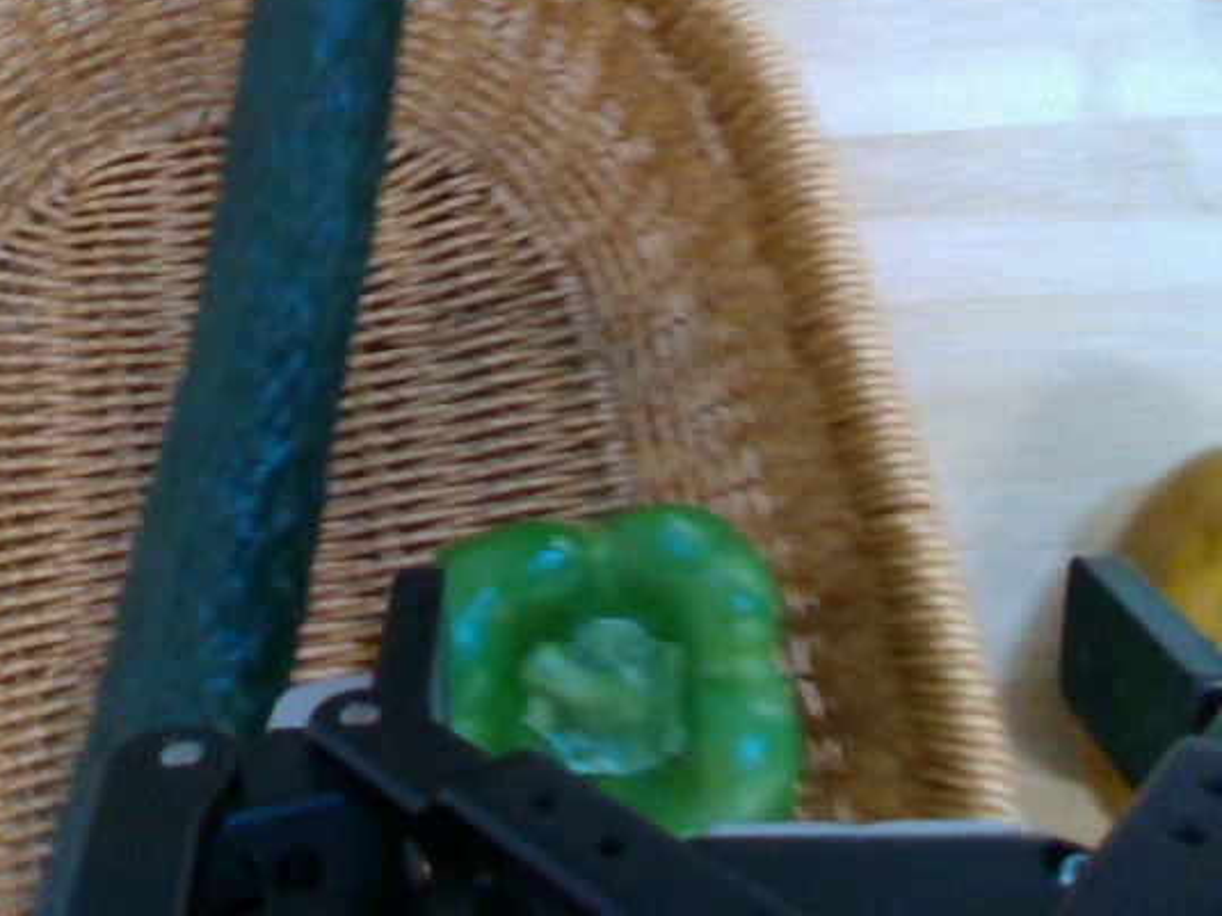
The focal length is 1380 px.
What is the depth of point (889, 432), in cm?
26.3
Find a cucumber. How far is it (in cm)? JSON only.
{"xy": [213, 597], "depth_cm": 27.7}
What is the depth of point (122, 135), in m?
0.365
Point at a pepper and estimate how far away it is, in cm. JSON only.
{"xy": [611, 647], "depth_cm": 24.8}
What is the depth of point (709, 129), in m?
0.309
